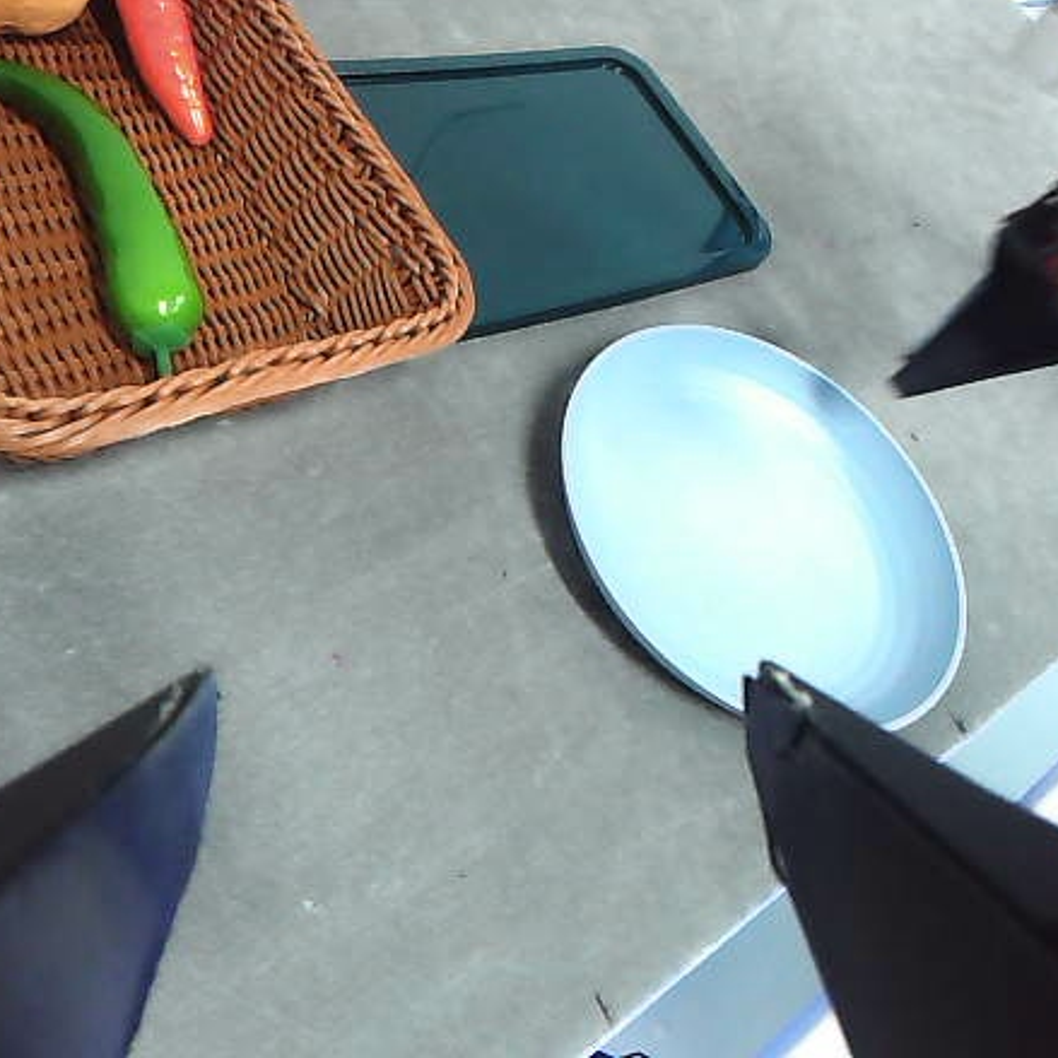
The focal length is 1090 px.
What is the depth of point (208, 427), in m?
0.401
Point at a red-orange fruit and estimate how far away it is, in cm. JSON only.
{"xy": [157, 10], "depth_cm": 44.0}
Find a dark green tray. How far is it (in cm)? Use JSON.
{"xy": [538, 179], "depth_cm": 55.1}
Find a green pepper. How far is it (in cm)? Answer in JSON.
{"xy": [107, 189], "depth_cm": 39.2}
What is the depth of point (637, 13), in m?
0.680
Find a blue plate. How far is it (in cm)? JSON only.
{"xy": [757, 514], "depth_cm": 49.5}
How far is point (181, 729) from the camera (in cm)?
11.6
